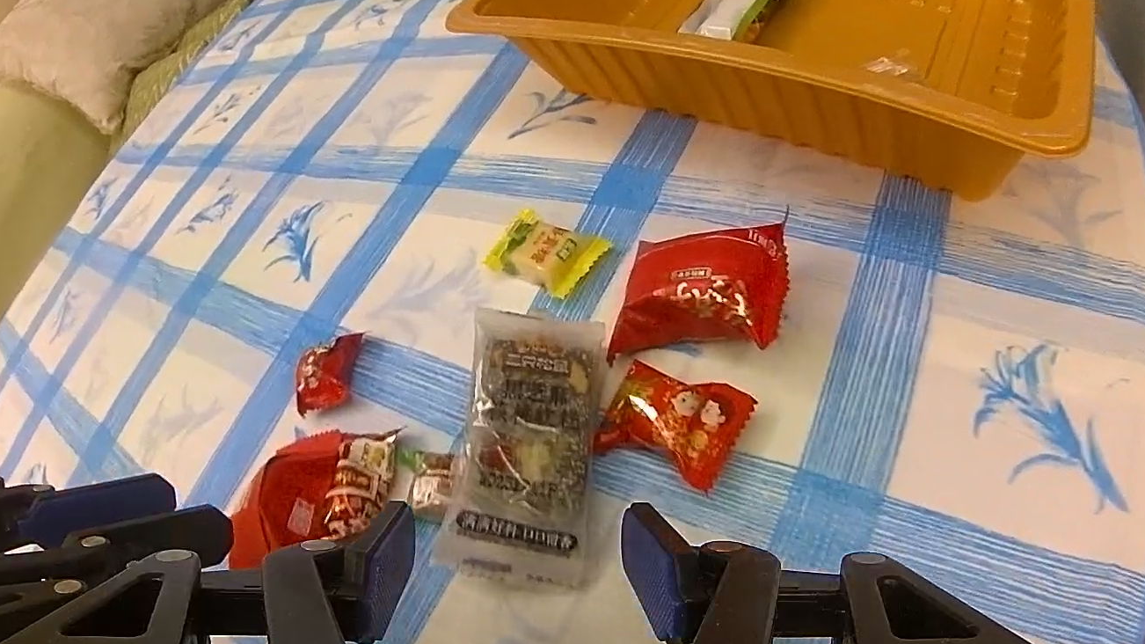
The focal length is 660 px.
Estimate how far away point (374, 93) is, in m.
0.408
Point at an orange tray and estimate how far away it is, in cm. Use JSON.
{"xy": [695, 77], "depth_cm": 23.9}
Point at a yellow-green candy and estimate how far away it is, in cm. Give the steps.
Location: (550, 253)
Endpoints: (534, 285), (560, 227)
Size in pixels = √((560 - 534)² + (285 - 227)²) = 64 px
True size ≈ 2.5 cm
Depth = focal length × true size / size in pixels = 660 × 2.5 / 64 = 25.8 cm
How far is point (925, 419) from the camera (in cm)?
17.3
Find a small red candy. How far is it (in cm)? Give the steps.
Location: (327, 372)
Endpoints: (316, 412), (334, 338)
Size in pixels = √((334 - 316)² + (412 - 338)²) = 76 px
True size ≈ 3.1 cm
Depth = focal length × true size / size in pixels = 660 × 3.1 / 76 = 26.9 cm
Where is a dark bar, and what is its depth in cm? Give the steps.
Location: (532, 447)
Endpoints: (461, 440), (591, 457)
Size in pixels = √((591 - 461)² + (457 - 440)²) = 131 px
True size ≈ 4.0 cm
Depth = focal length × true size / size in pixels = 660 × 4.0 / 131 = 20.2 cm
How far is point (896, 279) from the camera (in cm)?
20.1
